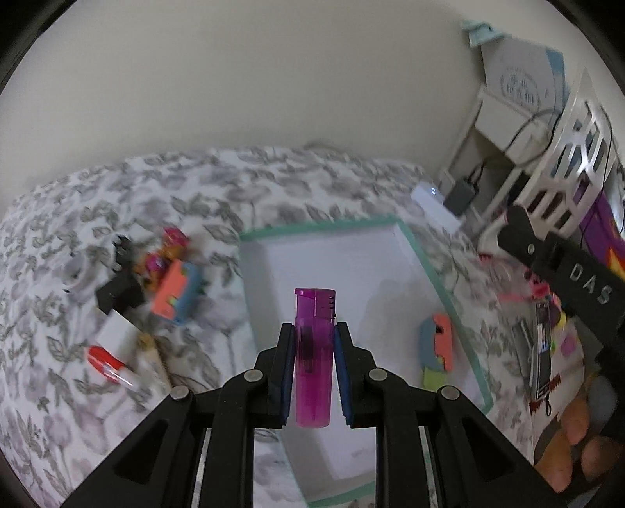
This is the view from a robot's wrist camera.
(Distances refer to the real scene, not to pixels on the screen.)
Measure how far the spot at pixel column 167, row 181 and the spot at pixel column 375, row 390 are from each other. -> Approx. 427 millimetres
Compute the depth of the spot at pixel column 166, row 143 in camera coordinates. -> Approx. 399 millimetres
The spot at pixel column 442, row 151 farther than the spot at pixel column 470, row 335 by? -> Approx. 240 millimetres
